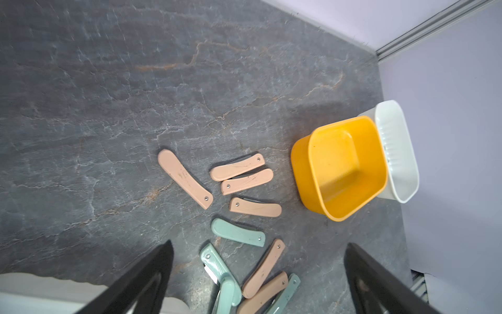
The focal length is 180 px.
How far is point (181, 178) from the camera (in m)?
0.25
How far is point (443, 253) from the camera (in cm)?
54.2
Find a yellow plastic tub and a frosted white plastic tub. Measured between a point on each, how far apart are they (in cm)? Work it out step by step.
Yellow plastic tub: pixel (338, 162), depth: about 43.4 cm
Frosted white plastic tub: pixel (386, 115), depth: about 49.1 cm
Gap in the image plane: about 20.1 cm
Depth gap = 49.1 - 43.4 = 5.7 cm
Straight-line distance = sqrt(gap in the image plane^2 + depth gap^2) = sqrt(20.1^2 + 5.7^2) = 20.9 cm
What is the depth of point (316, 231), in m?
0.37
